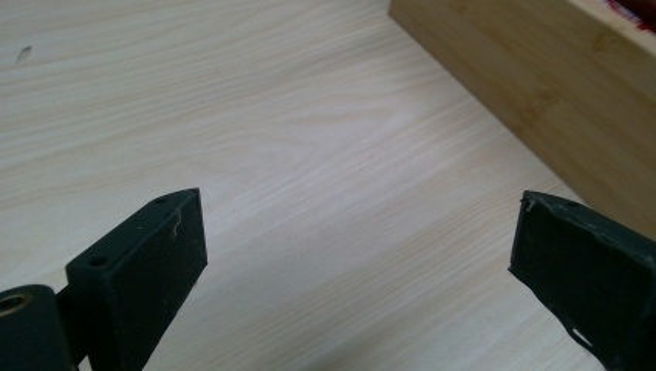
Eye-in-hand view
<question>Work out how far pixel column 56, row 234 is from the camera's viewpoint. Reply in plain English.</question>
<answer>Maybe 15.2 centimeters.</answer>
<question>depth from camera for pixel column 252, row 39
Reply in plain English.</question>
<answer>The depth is 24.0 centimeters.</answer>
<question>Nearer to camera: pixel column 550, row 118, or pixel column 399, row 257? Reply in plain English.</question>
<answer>I'd say pixel column 399, row 257.</answer>
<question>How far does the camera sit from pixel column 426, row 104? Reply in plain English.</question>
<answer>Somewhere near 21.8 centimeters.</answer>
